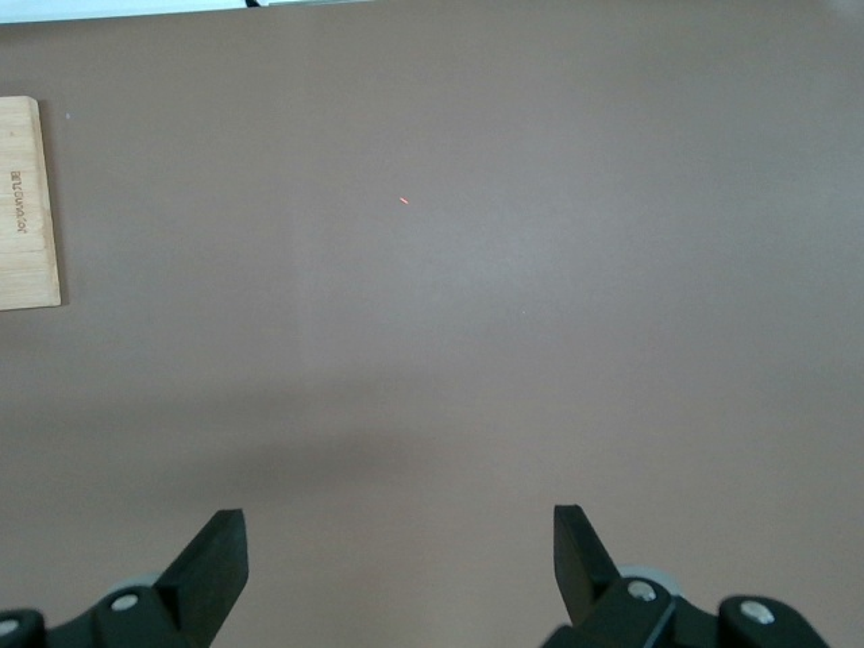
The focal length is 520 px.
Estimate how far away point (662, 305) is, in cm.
64.2
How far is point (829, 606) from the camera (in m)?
0.665
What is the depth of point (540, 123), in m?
0.628
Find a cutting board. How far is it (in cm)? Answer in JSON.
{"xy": [29, 259], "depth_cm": 60.0}
